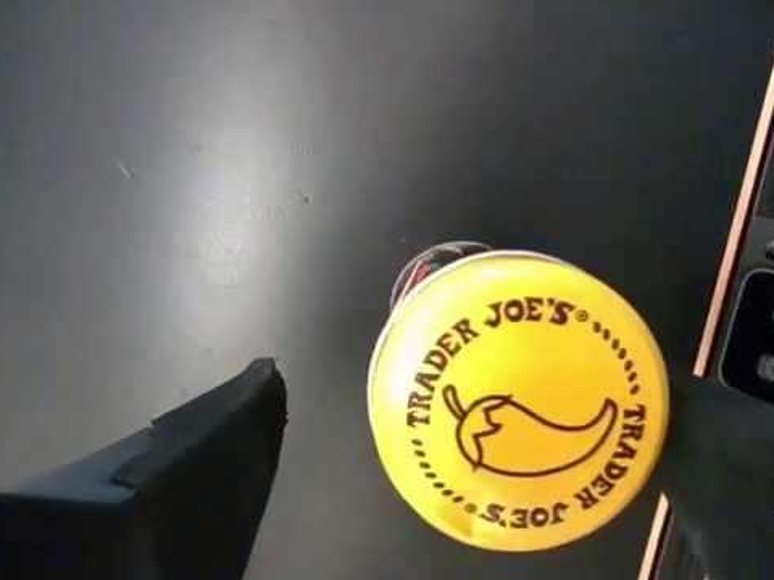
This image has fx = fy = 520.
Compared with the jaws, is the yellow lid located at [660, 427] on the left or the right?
Pretty sure it's right.
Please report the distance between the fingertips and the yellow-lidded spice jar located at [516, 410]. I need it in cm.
The gap is 3.1 centimetres.
